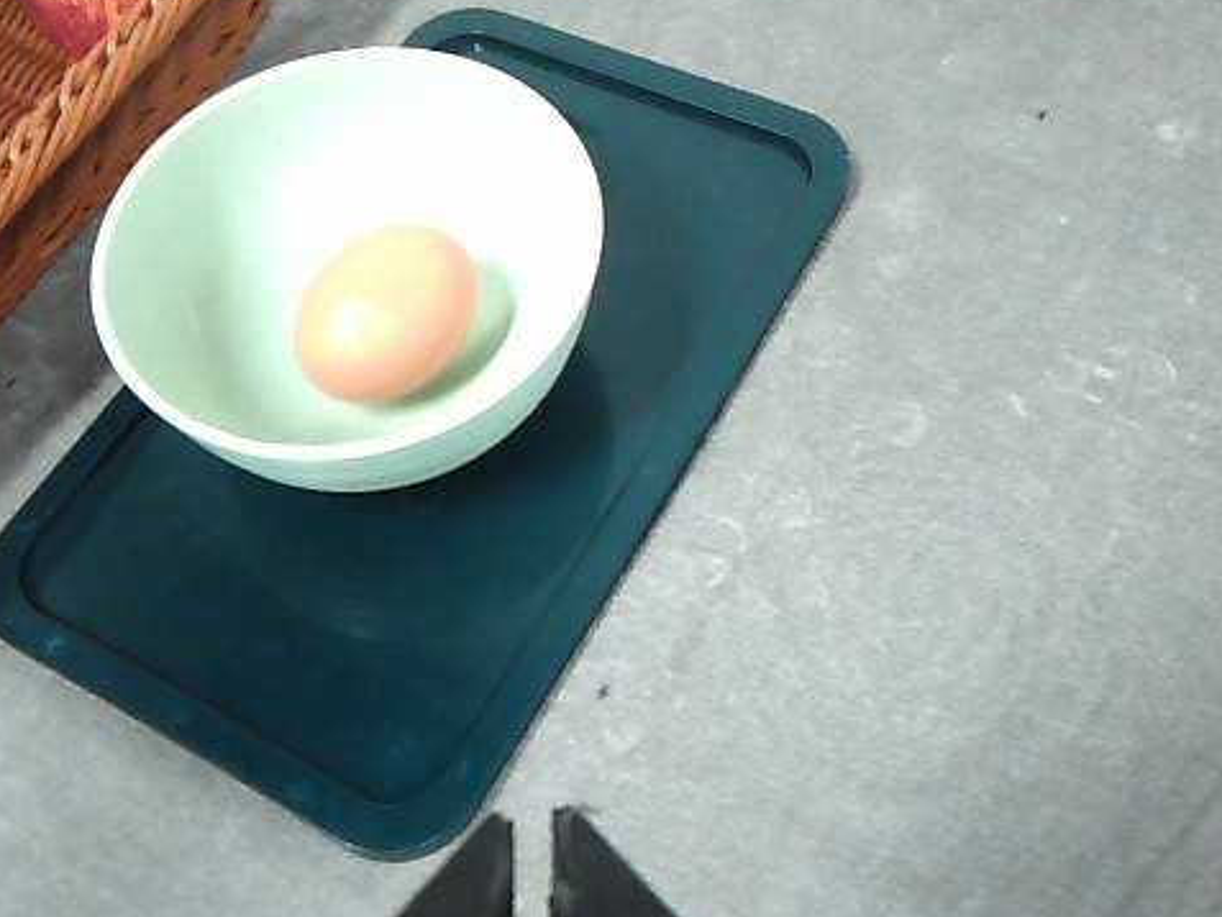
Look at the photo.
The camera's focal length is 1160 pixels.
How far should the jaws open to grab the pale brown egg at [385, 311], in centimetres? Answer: 5.7 centimetres.
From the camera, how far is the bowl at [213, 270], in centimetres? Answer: 32.9 centimetres.
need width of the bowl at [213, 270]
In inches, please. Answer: 5.0 inches.
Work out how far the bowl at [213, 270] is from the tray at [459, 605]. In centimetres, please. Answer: 11.9 centimetres.
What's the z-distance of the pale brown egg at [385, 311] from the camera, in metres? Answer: 0.316 metres.
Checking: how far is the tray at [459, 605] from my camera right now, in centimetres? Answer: 31.9 centimetres.
